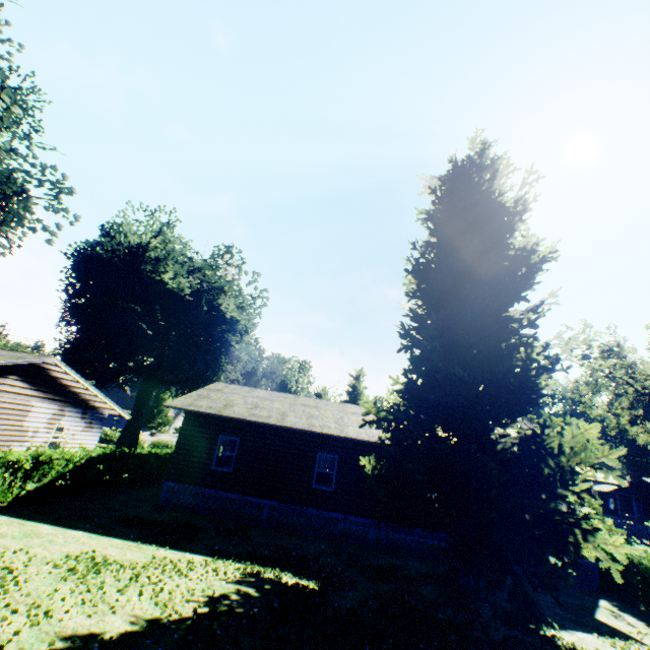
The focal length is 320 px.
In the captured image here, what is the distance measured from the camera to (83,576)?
7945 mm

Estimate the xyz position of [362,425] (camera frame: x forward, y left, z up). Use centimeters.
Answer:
(1342, -153, -413)

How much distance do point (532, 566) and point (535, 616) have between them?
71.5 inches

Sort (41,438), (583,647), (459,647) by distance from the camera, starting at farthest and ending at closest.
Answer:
(41,438), (583,647), (459,647)

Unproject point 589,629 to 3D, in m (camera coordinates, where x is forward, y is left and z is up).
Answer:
(10.13, -8.25, -9.48)

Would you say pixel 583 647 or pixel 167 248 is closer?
pixel 583 647

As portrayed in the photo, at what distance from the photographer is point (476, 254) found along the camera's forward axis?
1338 cm

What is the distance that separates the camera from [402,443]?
43.6 feet

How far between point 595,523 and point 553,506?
277 centimetres

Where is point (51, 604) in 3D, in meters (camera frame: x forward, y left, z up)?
(6.70, 5.65, -5.77)

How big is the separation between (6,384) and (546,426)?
873 inches

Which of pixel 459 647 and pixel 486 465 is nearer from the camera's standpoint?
pixel 459 647

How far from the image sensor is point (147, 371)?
111ft

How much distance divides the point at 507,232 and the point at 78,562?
59.1 feet

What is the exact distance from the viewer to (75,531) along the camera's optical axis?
10664 mm

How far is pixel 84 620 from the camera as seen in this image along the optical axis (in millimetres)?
6414

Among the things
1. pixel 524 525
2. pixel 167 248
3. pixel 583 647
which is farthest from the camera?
pixel 167 248

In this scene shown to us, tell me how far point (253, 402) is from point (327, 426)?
4.80 m

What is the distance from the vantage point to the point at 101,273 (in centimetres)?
2581

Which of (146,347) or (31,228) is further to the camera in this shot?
(146,347)

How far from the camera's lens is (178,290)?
28.7 m

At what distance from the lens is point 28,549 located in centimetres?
878

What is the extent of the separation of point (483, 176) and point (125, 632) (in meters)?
21.3
